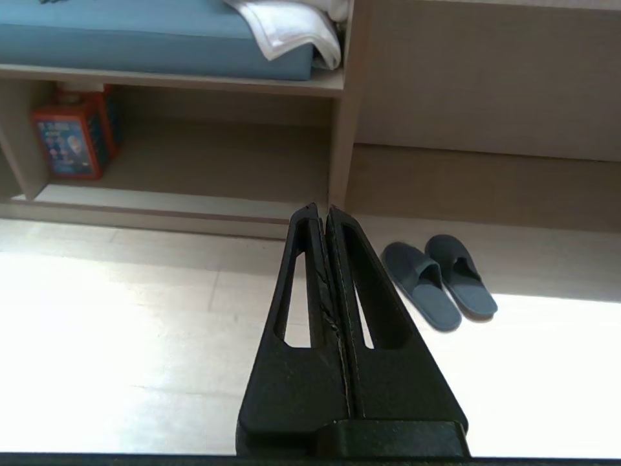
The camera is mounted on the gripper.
**I'd like to know the distance between the surface at <184, 219> and the surface at <468, 272>. No need to be exact.**
about 73 centimeters

**what is distance of the surface at <468, 272> to the camera
No need to be exact.**
about 103 centimeters

**Find the depth of the surface at <166, 262>. No need to be exact.**
about 102 centimeters

**camera to the surface at <455, 233> distance pls
No need to be exact.**
about 117 centimeters

